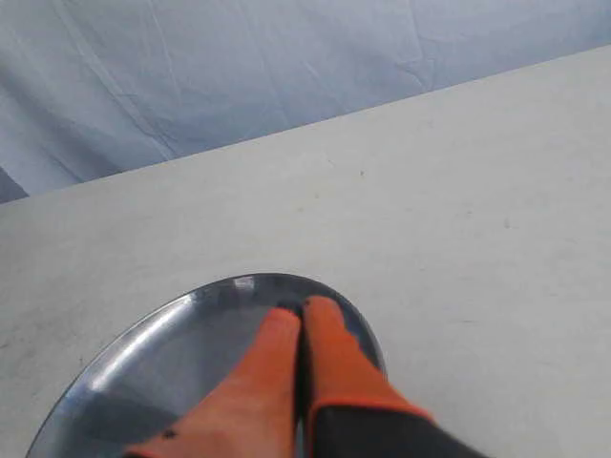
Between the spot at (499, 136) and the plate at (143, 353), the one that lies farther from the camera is the spot at (499, 136).
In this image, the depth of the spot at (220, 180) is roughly 661 mm.
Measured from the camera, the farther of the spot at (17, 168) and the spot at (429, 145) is the spot at (17, 168).
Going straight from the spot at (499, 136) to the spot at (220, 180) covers 364 mm.
